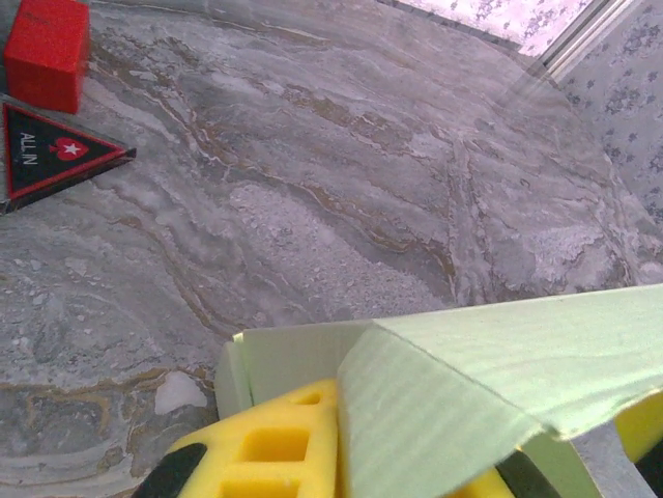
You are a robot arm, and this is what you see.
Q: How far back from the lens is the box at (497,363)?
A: Roughly 2.4 inches from the viewpoint.
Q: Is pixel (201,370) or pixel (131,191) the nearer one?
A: It's pixel (201,370).
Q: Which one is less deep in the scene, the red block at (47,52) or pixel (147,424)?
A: Should be pixel (147,424).
